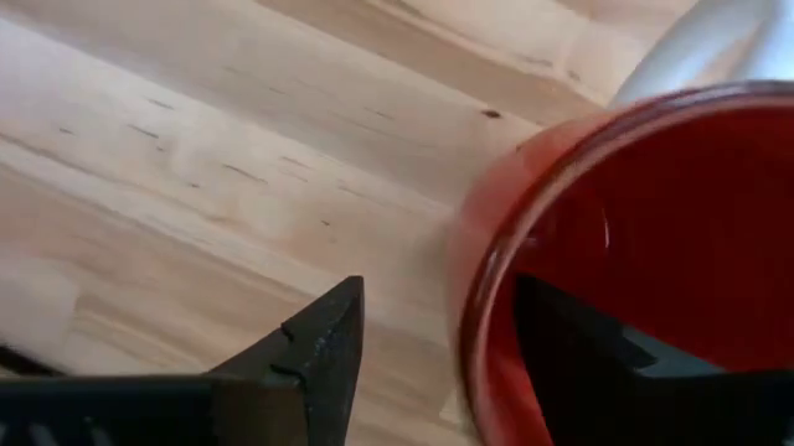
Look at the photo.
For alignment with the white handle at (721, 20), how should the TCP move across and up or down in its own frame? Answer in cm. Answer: Right: 11.1cm and up: 7.5cm.
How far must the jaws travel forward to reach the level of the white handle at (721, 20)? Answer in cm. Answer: Approx. 7.6cm.
